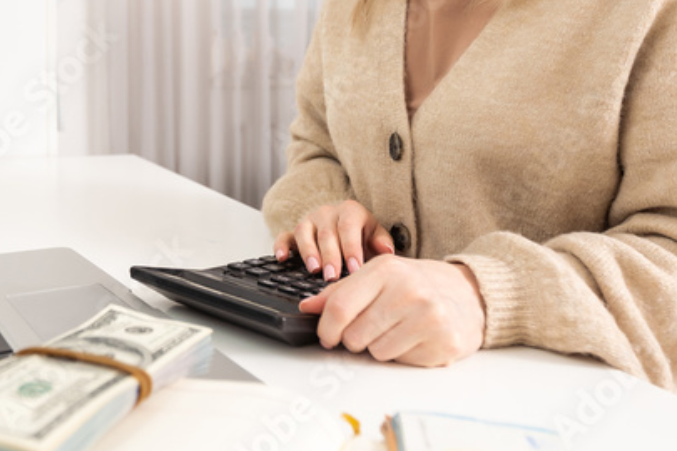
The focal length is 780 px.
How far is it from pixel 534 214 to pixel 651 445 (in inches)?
17.5

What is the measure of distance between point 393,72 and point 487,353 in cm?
44

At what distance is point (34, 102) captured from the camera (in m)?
1.42

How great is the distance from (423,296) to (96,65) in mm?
2724

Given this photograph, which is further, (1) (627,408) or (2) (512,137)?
(2) (512,137)

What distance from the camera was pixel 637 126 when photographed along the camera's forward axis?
786mm

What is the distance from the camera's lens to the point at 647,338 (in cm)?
66

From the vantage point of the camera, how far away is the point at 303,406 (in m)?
0.37

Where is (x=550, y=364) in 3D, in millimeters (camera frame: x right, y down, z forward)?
(131, 87, 568)

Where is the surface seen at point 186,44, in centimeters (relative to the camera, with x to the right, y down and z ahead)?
(-62, -74, 308)

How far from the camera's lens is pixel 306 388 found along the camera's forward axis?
485 mm

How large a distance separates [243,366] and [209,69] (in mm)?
2812

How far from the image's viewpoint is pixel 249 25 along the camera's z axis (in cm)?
327

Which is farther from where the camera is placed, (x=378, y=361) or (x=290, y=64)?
(x=290, y=64)

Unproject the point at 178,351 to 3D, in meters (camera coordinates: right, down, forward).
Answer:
(-0.08, 0.06, 0.39)

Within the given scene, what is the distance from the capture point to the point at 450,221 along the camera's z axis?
88 centimetres

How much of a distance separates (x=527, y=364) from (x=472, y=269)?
0.07 m

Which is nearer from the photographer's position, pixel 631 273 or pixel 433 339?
pixel 433 339

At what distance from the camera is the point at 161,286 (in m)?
0.59

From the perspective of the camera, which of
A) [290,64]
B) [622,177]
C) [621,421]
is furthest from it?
[290,64]

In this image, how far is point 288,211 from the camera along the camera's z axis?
0.94m

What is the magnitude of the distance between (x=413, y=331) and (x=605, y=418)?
0.11m

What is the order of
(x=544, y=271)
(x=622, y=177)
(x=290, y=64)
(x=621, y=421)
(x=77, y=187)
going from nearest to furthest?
1. (x=621, y=421)
2. (x=544, y=271)
3. (x=622, y=177)
4. (x=77, y=187)
5. (x=290, y=64)
